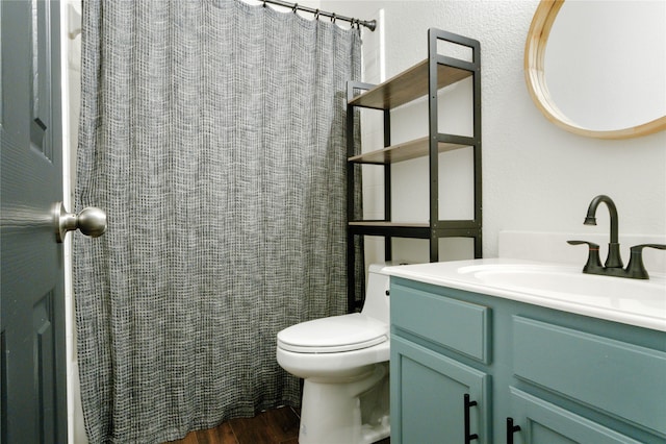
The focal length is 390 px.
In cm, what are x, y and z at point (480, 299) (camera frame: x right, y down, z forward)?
(35, 18, 93)

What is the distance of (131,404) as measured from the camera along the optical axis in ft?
5.72

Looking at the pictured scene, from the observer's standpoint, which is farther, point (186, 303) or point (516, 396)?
point (186, 303)

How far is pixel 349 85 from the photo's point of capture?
6.86 ft

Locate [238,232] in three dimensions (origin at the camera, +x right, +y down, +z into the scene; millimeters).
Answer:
(-469, 54, 1953)

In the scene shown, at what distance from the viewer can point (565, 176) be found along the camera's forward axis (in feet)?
4.23

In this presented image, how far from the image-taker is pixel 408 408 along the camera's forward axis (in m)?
1.15

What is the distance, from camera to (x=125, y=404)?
5.64 feet

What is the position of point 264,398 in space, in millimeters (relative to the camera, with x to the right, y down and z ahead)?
(-351, 909, 2021)

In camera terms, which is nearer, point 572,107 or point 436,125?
point 572,107

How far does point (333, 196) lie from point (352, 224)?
223 millimetres

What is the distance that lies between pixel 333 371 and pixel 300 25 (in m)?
1.76

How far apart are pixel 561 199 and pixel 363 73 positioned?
4.79ft

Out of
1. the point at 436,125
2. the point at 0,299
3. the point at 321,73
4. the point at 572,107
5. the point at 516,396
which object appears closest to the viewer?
the point at 0,299

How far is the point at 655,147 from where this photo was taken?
1.07 meters

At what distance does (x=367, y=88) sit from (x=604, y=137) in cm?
125

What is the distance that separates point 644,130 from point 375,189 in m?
1.37

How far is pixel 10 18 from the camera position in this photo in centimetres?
35

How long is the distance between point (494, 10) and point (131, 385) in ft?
7.15

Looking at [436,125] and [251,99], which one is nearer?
[436,125]

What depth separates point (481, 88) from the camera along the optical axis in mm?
1595

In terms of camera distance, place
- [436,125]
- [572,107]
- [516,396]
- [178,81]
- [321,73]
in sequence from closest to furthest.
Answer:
[516,396], [572,107], [436,125], [178,81], [321,73]

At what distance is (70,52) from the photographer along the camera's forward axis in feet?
5.89
